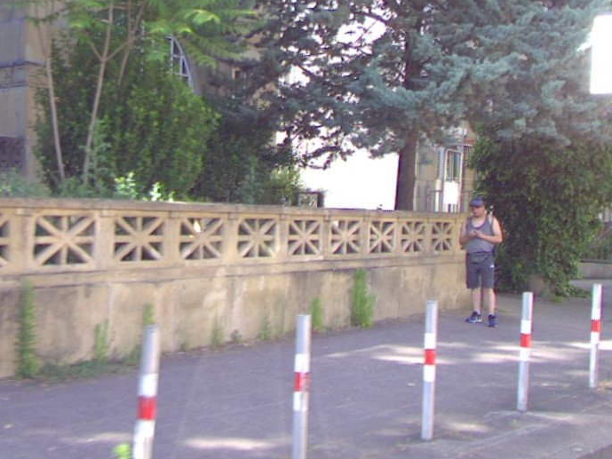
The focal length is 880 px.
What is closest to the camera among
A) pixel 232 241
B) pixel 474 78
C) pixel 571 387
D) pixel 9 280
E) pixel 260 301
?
pixel 9 280

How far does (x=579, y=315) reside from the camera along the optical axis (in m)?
14.1

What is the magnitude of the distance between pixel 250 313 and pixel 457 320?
381cm

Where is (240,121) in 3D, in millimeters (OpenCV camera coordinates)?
(-997, -1564, 13305)

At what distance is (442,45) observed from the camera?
46.6 ft

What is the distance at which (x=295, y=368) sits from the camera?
791 centimetres

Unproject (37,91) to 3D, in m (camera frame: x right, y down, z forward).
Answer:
(-3.11, -1.56, 9.95)

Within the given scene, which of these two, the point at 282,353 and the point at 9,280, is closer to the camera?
the point at 9,280

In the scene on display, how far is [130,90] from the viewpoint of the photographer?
957cm

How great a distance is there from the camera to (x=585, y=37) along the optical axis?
11734 mm

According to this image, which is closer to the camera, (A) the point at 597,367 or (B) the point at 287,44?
(A) the point at 597,367

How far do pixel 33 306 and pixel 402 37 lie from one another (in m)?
7.34

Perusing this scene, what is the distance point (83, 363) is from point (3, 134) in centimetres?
568

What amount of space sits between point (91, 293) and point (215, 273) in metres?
1.68

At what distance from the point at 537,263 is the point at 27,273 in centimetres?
1185

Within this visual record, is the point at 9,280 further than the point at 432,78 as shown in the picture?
No

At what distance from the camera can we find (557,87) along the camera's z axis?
12259mm

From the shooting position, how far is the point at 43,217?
741 centimetres

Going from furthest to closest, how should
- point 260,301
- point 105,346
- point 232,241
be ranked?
point 232,241
point 260,301
point 105,346

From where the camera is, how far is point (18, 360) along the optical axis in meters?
6.58

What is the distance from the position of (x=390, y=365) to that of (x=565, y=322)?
523 centimetres

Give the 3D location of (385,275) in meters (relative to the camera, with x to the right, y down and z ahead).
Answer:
(0.96, 0.56, 11.73)

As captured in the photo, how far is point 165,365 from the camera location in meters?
7.56
